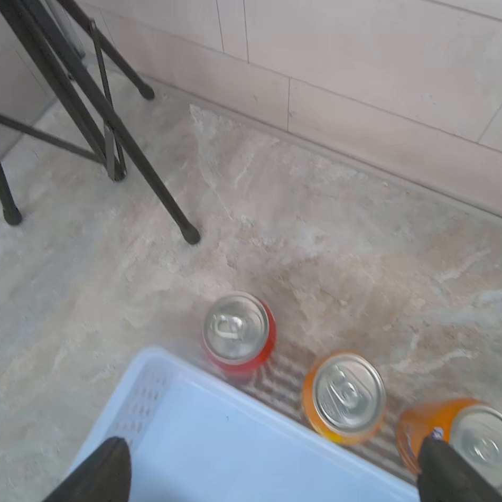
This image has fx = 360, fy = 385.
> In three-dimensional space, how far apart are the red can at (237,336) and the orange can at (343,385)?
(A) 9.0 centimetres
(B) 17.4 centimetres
A
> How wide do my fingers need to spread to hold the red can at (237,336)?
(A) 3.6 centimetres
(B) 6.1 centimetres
B
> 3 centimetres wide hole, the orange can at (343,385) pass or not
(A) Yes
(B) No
B
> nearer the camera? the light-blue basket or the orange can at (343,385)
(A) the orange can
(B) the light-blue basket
A
